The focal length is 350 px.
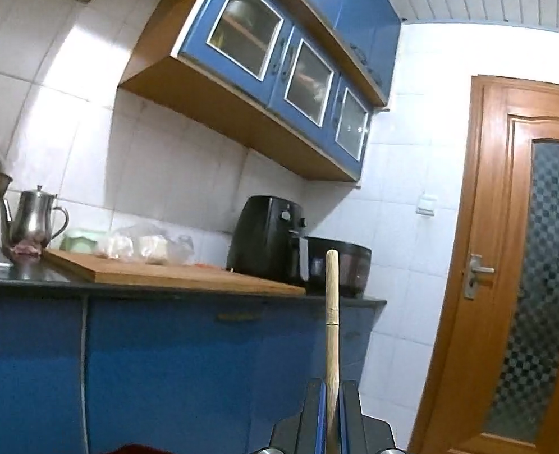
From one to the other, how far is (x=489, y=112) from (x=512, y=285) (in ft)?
2.59

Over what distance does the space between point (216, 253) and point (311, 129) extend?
0.59m

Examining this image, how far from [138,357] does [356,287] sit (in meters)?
0.98

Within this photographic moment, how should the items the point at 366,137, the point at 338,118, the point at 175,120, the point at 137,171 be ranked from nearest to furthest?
1. the point at 137,171
2. the point at 175,120
3. the point at 338,118
4. the point at 366,137

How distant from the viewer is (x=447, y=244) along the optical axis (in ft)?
4.35

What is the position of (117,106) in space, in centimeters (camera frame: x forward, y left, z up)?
(96.6, 51.3, 39.7)

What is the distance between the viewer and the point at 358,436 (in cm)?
7.6

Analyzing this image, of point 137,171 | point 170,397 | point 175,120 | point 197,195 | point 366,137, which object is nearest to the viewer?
point 170,397

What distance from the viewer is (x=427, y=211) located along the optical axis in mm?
1407

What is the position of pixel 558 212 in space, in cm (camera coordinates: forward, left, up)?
(107.2, -109.9, 11.9)

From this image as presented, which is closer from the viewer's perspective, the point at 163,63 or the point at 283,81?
the point at 163,63

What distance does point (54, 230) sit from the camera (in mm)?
767

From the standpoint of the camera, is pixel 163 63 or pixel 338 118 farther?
pixel 338 118

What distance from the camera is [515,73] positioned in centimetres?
127.6

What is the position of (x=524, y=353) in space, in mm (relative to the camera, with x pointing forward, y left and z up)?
(1034, -946, -456)

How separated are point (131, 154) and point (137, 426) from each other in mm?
800

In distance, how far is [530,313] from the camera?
1059mm

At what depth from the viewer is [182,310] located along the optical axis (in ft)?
2.07

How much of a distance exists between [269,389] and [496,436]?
0.98 meters

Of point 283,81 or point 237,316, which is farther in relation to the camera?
point 283,81

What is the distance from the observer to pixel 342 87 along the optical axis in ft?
4.57

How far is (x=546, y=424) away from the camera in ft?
2.93

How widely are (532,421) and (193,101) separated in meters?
1.72
